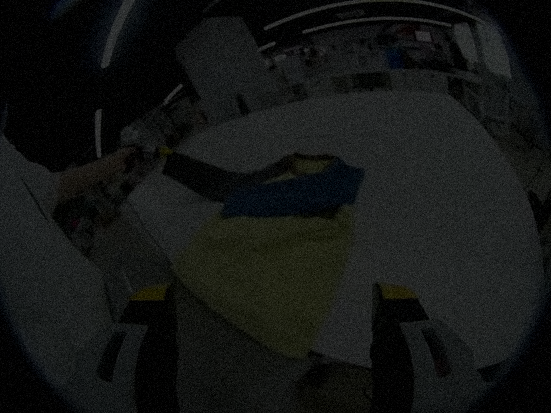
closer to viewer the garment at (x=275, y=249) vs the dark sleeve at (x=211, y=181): The garment.
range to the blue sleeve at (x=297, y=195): 38.7 cm.
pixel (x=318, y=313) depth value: 20.7 cm.
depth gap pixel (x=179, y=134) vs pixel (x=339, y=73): 303.8 cm.
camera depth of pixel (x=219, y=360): 19.8 cm.
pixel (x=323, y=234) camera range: 29.6 cm.
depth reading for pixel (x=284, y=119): 88.8 cm.
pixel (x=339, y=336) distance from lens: 17.8 cm.
